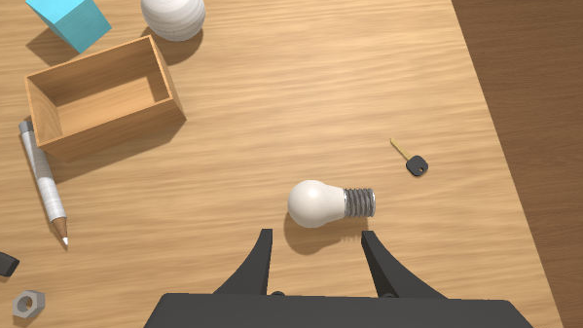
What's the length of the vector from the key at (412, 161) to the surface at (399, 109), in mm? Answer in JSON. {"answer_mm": 58}
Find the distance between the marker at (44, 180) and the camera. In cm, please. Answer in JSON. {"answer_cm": 30.8}
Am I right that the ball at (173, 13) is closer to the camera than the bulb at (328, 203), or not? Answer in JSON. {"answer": false}
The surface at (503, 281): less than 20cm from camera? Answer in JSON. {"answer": false}
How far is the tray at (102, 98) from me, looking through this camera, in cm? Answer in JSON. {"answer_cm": 34.7}
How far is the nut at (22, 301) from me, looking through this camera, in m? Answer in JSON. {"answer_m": 0.280}
